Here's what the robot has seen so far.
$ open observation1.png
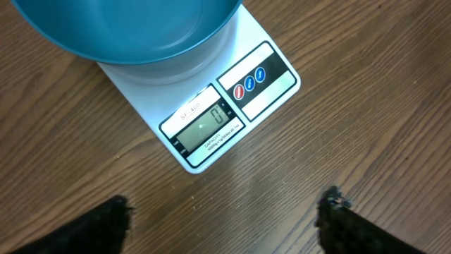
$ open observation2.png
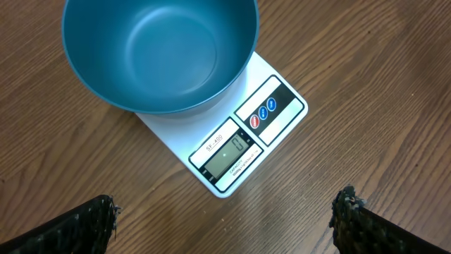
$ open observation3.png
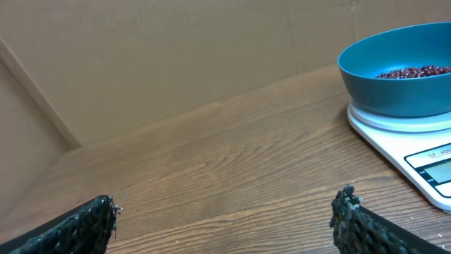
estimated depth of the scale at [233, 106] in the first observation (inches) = 9.1
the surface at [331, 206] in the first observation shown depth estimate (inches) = 3.5
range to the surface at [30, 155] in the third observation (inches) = 22.5
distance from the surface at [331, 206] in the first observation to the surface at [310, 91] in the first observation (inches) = 7.5
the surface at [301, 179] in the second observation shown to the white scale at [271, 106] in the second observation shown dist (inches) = 3.7
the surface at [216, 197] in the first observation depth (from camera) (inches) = 9.4
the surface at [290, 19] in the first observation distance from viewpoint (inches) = 10.3
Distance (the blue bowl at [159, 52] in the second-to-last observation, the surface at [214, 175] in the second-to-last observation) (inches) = 5.9
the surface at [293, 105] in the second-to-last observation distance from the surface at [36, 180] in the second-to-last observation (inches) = 12.4
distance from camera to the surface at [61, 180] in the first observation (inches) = 9.0
